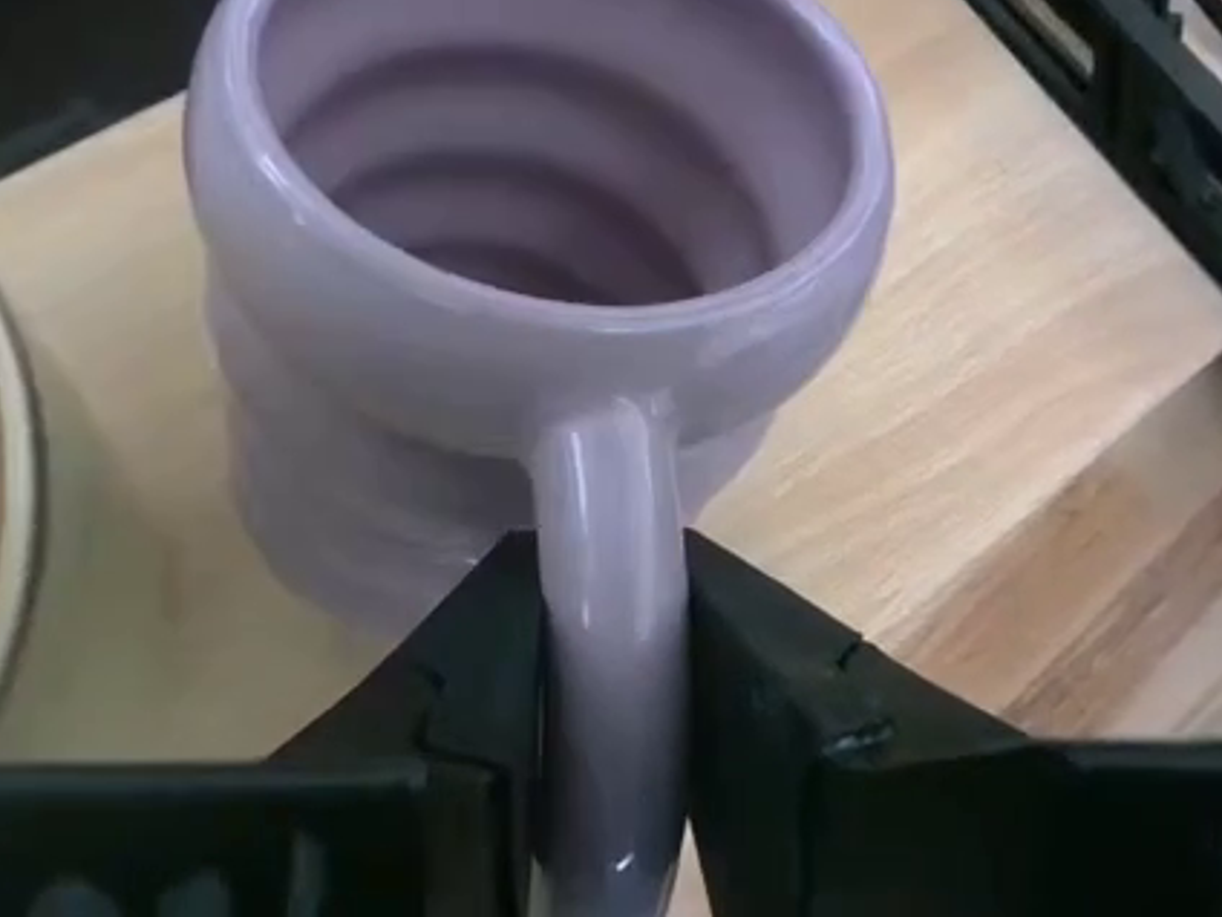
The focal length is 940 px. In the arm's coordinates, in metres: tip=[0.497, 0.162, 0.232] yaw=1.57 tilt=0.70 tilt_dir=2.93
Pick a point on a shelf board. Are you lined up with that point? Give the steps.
Shelf board: at (958, 457)
Where the gripper would land if lowered straight down: (590, 561)
Gap right in the picture ≈ 0.116 m
Gap up in the picture ≈ 0.042 m
Picture right, in the arm's axes = (cos(yaw), sin(yaw)) = (cos(1.57), sin(1.57)) = (0.001, 1.000)
Picture up, in the arm's axes = (-sin(yaw), cos(yaw)) = (-1.000, 0.001)
Move = gap right × picture right + gap up × picture up = 0.116 × (0.001, 1.000) + 0.042 × (-1.000, 0.001) = (-0.042, 0.116) m
New position = tip + move = (0.497, 0.162) + (-0.042, 0.116) = (0.455, 0.278) m
Distance to move = √((-0.042)² + 0.116²) = 0.123 m
Lined up (within 0.02 m)? 0.123 ≥ 0.02, so no
